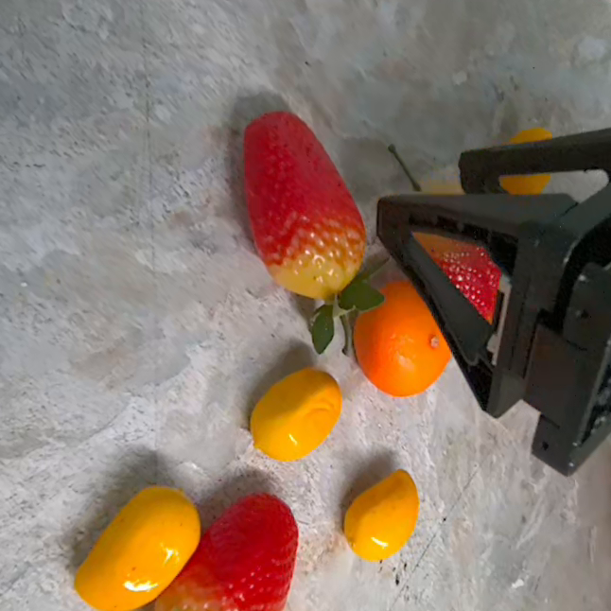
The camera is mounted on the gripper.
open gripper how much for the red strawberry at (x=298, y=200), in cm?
About 3.5 centimeters across.
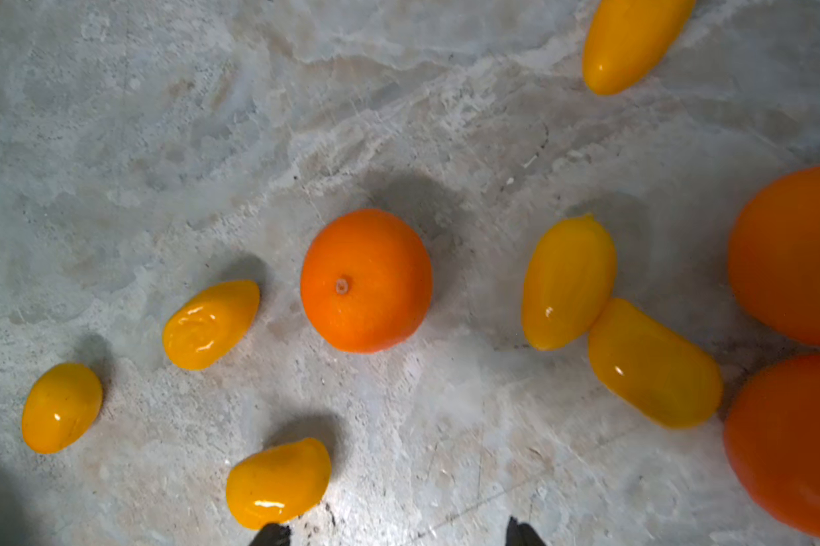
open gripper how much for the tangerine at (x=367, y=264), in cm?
About 4.1 centimeters across.
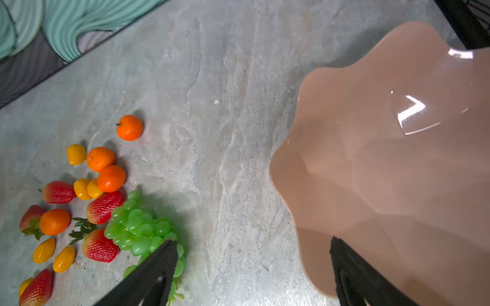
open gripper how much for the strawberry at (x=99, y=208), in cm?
About 3.5 centimeters across.
